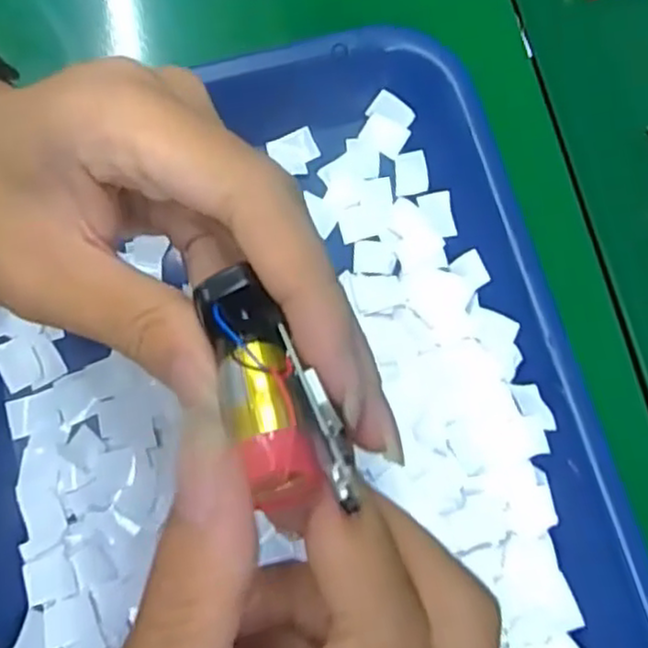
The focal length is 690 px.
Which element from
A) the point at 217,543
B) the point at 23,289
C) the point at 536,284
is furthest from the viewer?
the point at 536,284

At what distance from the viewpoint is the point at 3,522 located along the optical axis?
283 mm

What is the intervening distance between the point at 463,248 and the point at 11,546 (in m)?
0.21

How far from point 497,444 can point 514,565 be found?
1.83 inches

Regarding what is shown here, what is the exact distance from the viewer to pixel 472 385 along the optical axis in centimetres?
29.5

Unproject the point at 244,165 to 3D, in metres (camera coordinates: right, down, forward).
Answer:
(-0.016, -0.033, 0.138)

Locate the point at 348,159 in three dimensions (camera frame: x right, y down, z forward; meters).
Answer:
(0.011, -0.077, 0.312)

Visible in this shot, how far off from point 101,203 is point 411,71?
0.18m

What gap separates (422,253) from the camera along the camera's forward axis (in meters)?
0.30

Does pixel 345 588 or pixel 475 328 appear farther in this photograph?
pixel 475 328

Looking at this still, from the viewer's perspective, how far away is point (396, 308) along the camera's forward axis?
299mm

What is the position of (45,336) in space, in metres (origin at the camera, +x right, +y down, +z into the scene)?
(-0.116, 0.004, 0.291)

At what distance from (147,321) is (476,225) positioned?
0.18 meters

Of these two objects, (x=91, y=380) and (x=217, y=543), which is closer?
(x=217, y=543)

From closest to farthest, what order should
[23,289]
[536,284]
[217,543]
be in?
[217,543]
[23,289]
[536,284]

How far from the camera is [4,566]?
27.8cm

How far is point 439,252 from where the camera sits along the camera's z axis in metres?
0.30

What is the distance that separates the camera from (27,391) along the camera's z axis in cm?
28.8

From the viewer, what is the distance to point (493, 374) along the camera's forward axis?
0.973 feet

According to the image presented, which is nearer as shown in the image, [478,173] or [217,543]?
[217,543]

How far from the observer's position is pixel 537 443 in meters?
0.29

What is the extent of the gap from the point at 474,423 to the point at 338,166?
12.6 centimetres

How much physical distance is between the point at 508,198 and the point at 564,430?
0.313 feet
